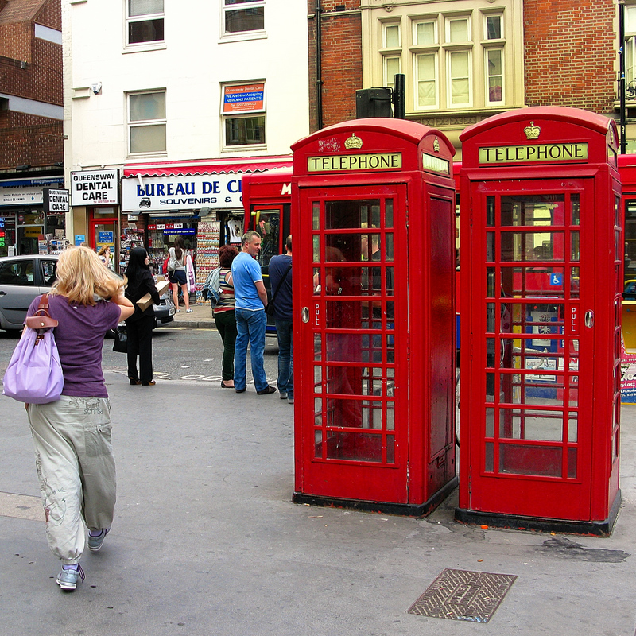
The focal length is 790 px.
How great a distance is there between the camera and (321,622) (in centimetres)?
367

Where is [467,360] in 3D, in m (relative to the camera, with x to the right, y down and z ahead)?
(0.93, 0.27, 4.92)

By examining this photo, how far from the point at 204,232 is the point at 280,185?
9.32 metres

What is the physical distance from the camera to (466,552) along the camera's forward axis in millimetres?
4516

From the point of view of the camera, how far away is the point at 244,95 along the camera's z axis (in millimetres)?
21484

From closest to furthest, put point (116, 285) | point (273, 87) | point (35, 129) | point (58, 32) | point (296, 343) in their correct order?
point (116, 285) → point (296, 343) → point (273, 87) → point (35, 129) → point (58, 32)

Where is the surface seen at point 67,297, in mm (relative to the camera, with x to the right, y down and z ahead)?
(-1340, -109, 4219)

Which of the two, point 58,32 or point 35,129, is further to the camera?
point 58,32

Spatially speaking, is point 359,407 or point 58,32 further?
point 58,32

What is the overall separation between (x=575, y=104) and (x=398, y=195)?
15.6m

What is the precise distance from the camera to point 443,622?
144 inches

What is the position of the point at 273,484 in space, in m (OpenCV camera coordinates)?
(-0.33, 1.25, 5.91)

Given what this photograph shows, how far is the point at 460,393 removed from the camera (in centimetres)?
498

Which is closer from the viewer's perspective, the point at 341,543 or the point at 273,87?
the point at 341,543

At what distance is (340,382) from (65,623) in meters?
2.32

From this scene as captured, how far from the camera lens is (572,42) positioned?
18.7 metres

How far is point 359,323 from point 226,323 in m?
4.60

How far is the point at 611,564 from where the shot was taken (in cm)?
430

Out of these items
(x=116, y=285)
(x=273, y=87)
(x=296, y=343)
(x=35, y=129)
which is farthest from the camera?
(x=35, y=129)

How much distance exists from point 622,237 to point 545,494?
2.03 metres

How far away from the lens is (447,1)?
62.9 feet

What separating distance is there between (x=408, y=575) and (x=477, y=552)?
54 centimetres

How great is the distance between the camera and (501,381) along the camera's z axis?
4.88 meters
